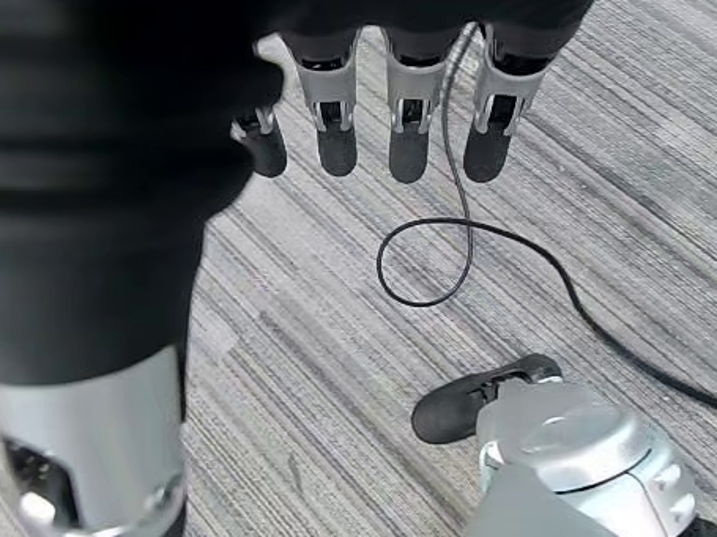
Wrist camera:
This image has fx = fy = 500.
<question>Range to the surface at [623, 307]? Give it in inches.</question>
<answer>22.2</answer>
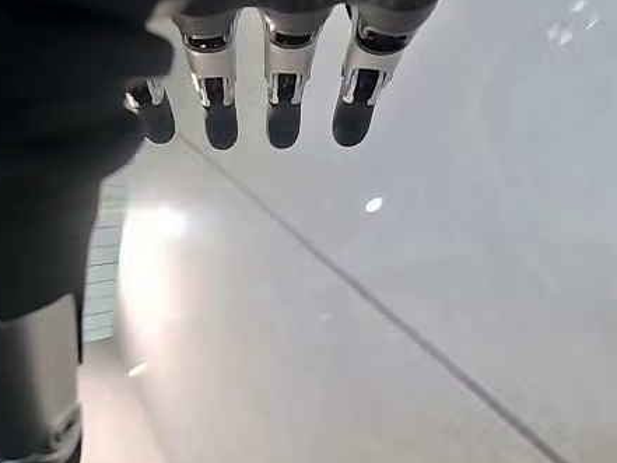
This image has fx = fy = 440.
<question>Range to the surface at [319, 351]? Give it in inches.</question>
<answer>25.3</answer>
